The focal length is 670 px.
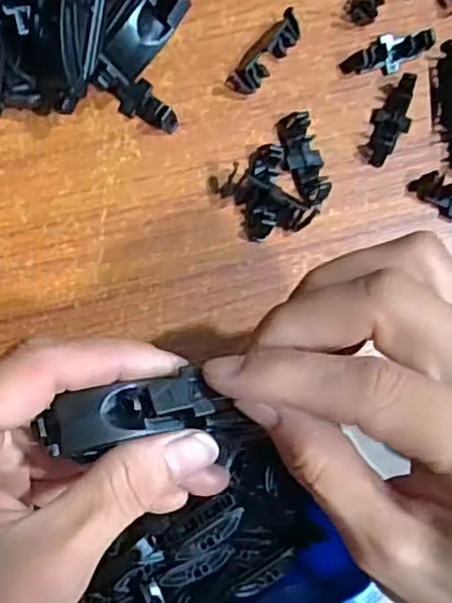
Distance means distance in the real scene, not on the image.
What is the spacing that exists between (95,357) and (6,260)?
0.093 meters

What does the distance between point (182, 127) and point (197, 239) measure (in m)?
0.043

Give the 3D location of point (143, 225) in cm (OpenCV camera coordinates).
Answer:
(-3.1, -2.8, 25.2)

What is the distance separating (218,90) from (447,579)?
18.9cm

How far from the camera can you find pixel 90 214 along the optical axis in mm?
249

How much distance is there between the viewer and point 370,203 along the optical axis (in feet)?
0.878

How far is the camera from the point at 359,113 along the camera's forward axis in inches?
10.79

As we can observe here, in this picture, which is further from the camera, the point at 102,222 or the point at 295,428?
the point at 102,222

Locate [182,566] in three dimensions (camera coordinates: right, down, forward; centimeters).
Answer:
(-4.0, 24.5, 59.4)

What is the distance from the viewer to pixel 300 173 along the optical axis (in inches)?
10.34

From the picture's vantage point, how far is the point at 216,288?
251 millimetres

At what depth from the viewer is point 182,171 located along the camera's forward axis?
0.259 m

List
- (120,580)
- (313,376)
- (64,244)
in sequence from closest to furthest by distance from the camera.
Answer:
(313,376), (64,244), (120,580)

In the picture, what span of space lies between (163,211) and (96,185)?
2.7cm

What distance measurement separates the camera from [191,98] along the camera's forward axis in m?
0.263

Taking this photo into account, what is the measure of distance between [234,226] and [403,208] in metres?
0.065

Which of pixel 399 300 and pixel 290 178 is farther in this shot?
pixel 290 178

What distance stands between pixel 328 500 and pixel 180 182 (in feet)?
0.447

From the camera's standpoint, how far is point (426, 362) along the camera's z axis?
0.164m

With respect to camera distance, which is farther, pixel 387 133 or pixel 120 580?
pixel 120 580

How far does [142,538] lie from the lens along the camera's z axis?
1.940 feet

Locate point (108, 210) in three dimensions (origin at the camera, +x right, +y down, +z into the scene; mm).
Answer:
(-44, -33, 250)

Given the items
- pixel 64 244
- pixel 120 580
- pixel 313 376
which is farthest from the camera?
pixel 120 580
